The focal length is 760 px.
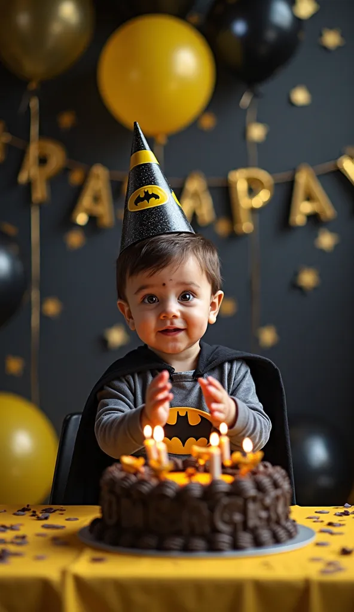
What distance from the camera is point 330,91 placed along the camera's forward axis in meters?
3.50

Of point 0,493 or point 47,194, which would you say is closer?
point 0,493

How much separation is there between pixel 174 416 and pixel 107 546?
55 centimetres

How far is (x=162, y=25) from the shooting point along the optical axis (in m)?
2.99

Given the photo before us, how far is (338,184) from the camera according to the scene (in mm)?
3467

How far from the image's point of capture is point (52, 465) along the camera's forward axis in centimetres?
297

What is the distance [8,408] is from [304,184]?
162 cm

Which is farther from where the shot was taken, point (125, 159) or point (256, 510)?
point (125, 159)

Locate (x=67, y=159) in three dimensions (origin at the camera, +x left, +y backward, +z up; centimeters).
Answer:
(50, -352, 68)

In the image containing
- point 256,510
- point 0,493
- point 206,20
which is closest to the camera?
point 256,510

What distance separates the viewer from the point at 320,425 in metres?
2.93

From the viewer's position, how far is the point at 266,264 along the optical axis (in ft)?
11.4

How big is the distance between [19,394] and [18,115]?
51.0 inches

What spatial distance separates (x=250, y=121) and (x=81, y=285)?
3.56 ft

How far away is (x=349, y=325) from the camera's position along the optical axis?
137 inches

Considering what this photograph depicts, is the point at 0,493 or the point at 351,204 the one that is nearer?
the point at 0,493

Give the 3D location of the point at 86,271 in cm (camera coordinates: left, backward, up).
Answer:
(42, -350, 16)

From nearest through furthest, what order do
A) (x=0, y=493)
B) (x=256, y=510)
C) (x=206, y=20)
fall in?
(x=256, y=510) < (x=0, y=493) < (x=206, y=20)

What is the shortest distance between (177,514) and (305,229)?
2.61m

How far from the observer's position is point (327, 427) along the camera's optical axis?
294cm

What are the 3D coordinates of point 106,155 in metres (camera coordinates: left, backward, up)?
(0.33, -3.51, 0.70)

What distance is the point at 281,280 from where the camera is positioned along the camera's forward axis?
348cm

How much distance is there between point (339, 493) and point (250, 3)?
1928 millimetres
